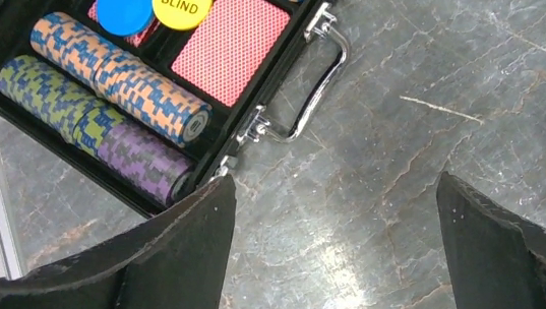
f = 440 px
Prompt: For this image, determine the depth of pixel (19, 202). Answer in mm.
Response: 421 millimetres

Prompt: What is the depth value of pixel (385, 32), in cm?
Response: 35.5 centimetres

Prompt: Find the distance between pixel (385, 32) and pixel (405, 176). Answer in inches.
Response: 4.8 inches

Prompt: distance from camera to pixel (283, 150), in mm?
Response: 368 millimetres

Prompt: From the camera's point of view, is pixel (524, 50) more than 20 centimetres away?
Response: yes

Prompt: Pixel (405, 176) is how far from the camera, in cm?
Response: 34.2 centimetres

